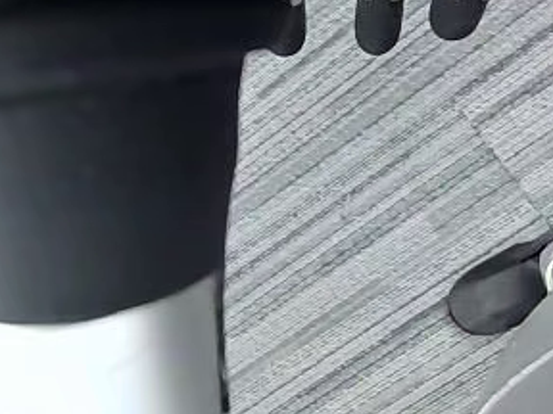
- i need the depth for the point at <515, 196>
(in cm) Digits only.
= 57.7
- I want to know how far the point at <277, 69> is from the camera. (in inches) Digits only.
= 26.1
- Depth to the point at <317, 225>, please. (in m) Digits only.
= 0.636
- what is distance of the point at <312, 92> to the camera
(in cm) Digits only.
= 64.7
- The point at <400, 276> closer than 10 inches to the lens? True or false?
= false
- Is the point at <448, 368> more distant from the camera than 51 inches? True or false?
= false
